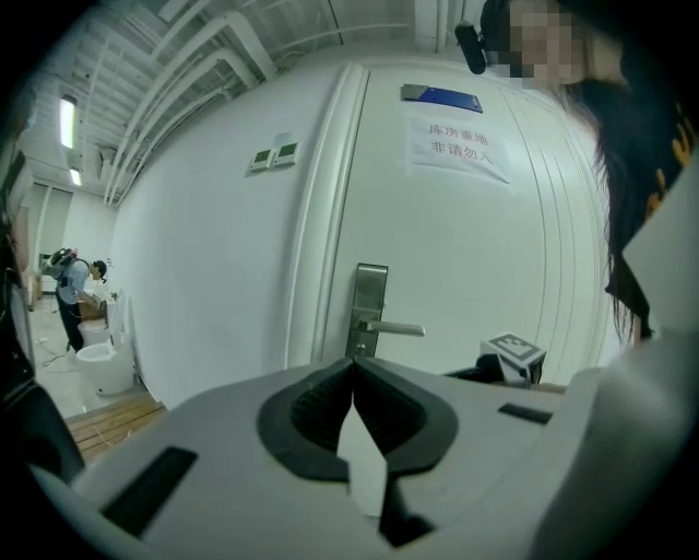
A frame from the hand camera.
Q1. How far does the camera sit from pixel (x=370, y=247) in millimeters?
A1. The camera is 367 millimeters from pixel (x=370, y=247).

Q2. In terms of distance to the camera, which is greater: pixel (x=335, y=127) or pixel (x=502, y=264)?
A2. Pixel (x=335, y=127) is the farther one.

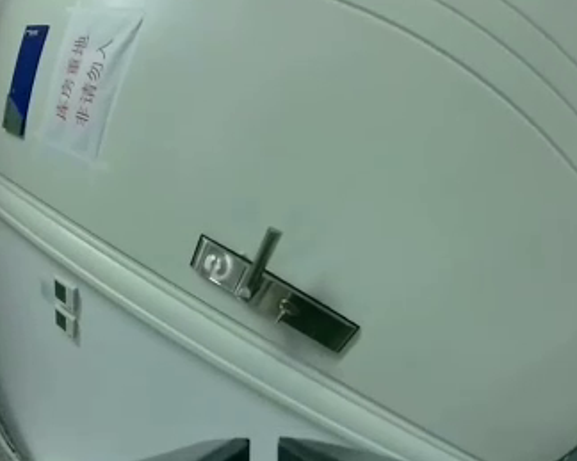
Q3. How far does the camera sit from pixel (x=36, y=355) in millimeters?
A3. The camera is 665 millimeters from pixel (x=36, y=355).

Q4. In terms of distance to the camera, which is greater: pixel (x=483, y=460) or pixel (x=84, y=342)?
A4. Pixel (x=84, y=342) is the farther one.

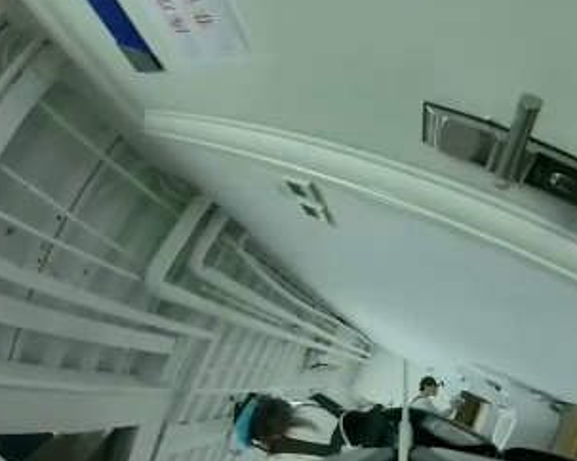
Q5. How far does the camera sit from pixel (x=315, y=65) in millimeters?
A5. The camera is 405 millimeters from pixel (x=315, y=65).

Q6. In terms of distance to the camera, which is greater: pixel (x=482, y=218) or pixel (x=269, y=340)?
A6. Pixel (x=269, y=340) is the farther one.

